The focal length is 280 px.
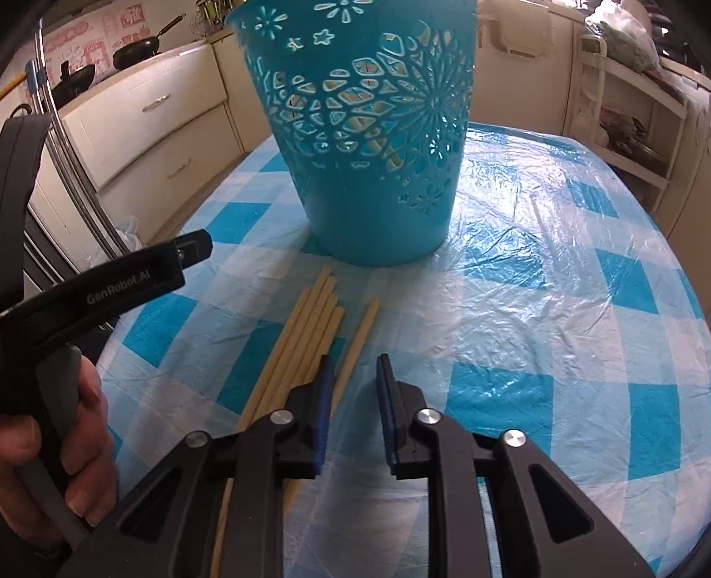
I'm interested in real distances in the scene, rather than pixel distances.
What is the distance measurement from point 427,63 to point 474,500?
0.444 ft

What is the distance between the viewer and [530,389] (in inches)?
4.27

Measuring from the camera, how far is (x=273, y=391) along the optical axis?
0.125m

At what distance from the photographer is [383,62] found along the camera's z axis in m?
0.075

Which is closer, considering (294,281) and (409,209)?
(409,209)

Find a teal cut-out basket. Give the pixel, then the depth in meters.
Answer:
[369,142], 0.105 meters

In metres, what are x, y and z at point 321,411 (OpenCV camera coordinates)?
(-0.011, 0.039, 0.084)

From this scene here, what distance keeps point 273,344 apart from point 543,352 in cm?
14.5

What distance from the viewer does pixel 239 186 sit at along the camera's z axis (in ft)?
0.884

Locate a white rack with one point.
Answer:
[628,127]

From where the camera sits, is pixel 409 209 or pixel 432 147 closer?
pixel 432 147

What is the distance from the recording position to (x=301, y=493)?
0.305 ft

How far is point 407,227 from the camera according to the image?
14.7 cm

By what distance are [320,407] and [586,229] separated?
239mm

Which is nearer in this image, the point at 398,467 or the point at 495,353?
the point at 398,467

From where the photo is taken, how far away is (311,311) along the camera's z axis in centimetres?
15.4

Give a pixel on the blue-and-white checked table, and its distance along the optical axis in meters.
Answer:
[559,310], 0.132 meters

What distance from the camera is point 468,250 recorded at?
6.76 inches

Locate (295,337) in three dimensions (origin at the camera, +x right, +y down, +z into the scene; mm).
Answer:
(-32, 25, 143)

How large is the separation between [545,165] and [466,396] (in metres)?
0.277
